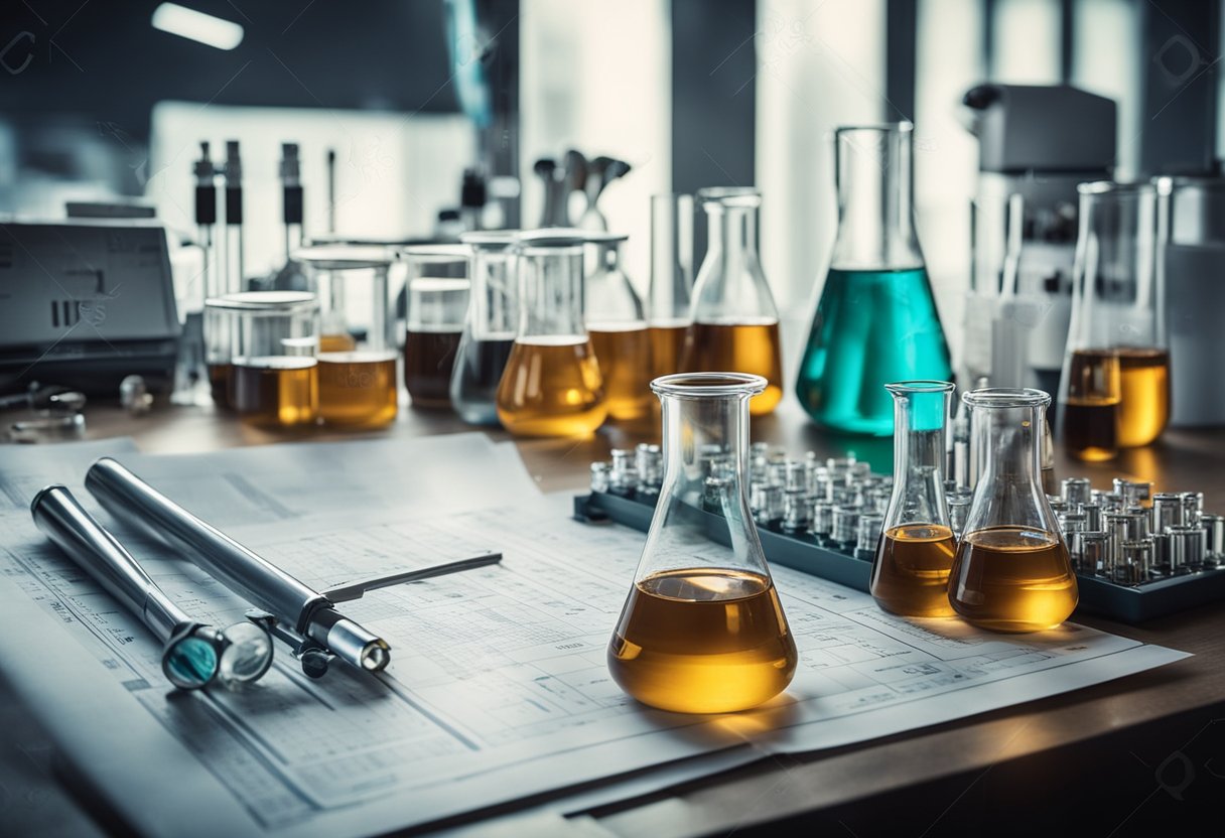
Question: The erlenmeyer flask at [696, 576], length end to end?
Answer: 14.0 cm

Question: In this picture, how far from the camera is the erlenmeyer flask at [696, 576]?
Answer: 83.8 cm

